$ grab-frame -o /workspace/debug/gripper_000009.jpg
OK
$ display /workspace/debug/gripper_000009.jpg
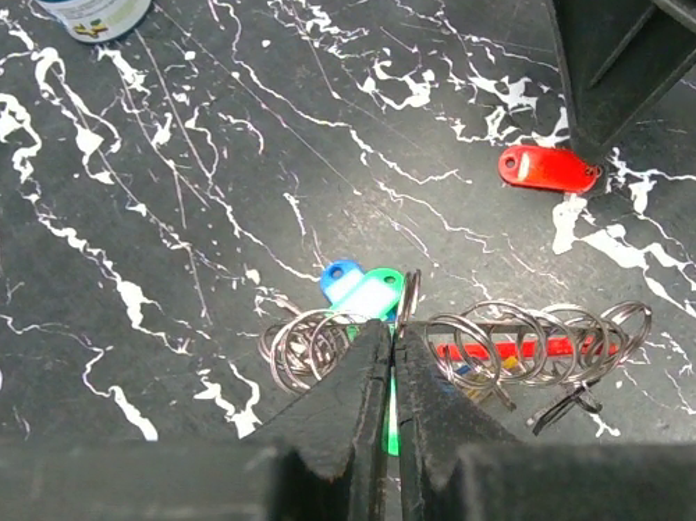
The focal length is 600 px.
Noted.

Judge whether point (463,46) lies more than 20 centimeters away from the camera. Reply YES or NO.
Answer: YES
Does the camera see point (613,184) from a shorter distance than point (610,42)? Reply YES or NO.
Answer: NO
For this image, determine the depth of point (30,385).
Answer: about 33.0 centimeters
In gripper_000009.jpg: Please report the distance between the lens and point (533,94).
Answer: about 31.4 centimeters
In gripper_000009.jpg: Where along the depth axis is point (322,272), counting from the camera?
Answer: about 31.1 centimeters
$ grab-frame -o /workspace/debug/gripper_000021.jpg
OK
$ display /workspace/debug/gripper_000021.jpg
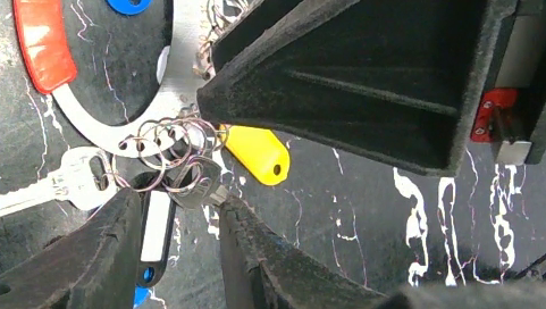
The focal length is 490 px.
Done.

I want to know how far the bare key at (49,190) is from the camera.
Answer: about 18.0 centimeters
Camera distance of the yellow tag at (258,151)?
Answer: about 24.1 centimeters
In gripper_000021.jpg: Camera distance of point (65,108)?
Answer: about 18.4 centimeters
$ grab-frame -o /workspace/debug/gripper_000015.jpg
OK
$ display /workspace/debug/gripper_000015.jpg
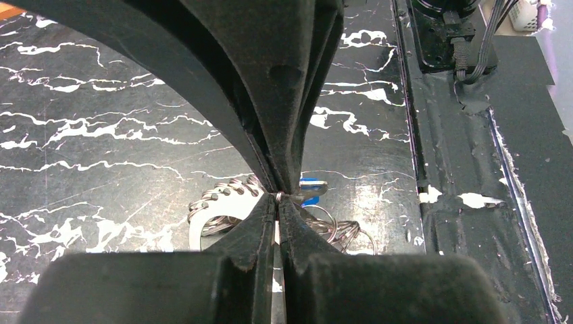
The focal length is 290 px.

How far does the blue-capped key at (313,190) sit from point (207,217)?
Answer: about 6.6 centimeters
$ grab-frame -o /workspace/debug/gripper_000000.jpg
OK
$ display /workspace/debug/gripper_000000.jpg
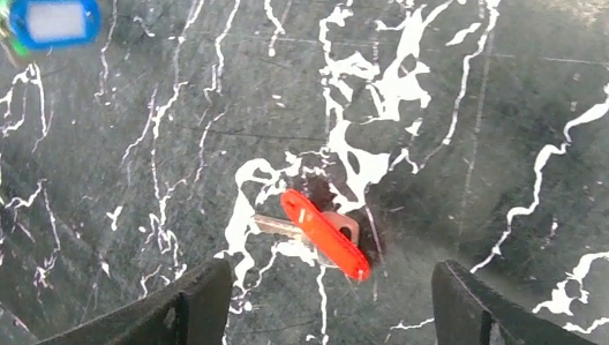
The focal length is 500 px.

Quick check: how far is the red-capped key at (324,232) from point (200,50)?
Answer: about 9.8 centimeters
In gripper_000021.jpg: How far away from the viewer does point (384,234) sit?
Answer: about 31.6 centimeters
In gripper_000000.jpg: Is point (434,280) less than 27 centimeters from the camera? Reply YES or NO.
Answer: YES
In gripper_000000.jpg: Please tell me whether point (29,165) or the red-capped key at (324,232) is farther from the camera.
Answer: point (29,165)
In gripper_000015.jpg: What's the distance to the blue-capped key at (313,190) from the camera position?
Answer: about 16.0 centimeters
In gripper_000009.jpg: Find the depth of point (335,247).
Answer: about 31.3 centimeters
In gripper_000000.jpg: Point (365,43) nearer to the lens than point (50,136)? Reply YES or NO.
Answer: YES
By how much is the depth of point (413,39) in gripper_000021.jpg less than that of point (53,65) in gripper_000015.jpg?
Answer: 18.6 centimeters
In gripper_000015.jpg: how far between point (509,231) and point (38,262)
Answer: about 35.1 centimeters
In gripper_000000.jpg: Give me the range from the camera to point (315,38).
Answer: about 19.9 centimeters
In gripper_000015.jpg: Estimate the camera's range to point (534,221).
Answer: about 20.7 centimeters
